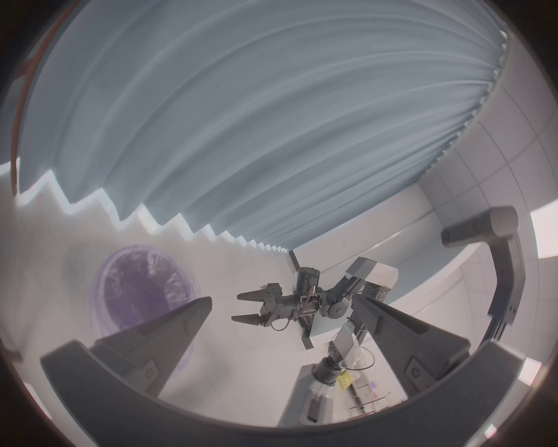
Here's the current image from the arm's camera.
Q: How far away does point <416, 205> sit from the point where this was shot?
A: Roughly 199.3 cm from the viewpoint.
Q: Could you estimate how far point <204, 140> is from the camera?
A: Maybe 39.5 cm.
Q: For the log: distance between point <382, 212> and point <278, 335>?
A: My estimate is 227.6 cm.
